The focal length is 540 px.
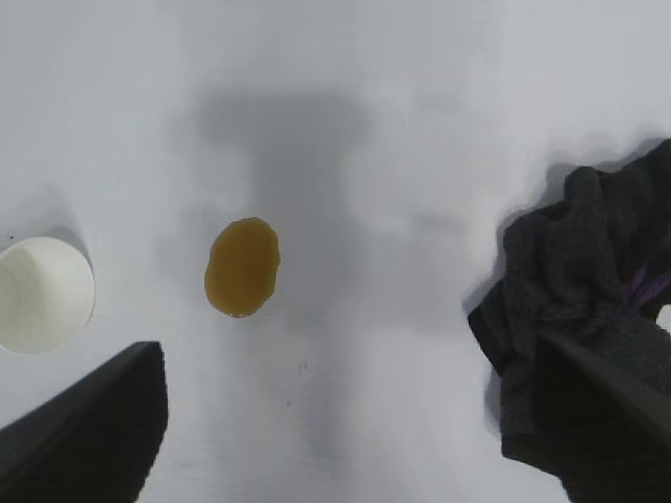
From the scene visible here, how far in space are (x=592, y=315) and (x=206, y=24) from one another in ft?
0.807

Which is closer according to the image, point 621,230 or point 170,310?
point 621,230

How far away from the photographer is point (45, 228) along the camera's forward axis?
33.2cm

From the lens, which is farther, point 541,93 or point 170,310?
point 170,310

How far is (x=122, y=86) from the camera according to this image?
31.9cm

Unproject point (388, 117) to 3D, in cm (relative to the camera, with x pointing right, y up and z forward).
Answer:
(2.4, 5.9, 26.2)

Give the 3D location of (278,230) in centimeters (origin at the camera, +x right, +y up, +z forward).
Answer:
(-3.1, 0.5, 27.9)

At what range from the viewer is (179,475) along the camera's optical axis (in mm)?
289

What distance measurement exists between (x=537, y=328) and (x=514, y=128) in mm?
88

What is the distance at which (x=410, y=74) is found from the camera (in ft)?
0.851

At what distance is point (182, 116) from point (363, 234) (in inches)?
4.95

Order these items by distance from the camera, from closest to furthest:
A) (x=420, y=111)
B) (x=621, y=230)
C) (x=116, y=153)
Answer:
(x=621, y=230)
(x=420, y=111)
(x=116, y=153)

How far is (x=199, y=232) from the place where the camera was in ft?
0.967

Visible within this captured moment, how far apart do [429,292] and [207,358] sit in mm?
125

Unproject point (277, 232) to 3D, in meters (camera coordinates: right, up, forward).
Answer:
(-0.032, 0.004, 0.279)

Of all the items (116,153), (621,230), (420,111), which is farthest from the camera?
(116,153)

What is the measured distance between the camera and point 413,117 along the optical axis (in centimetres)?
25.8

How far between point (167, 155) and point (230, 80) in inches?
2.19

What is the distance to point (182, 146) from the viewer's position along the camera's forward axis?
30.2 centimetres

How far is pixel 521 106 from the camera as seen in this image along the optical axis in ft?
0.790

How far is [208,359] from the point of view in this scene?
28.8 cm

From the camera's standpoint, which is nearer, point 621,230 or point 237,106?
point 621,230

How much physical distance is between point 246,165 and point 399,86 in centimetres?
9.0
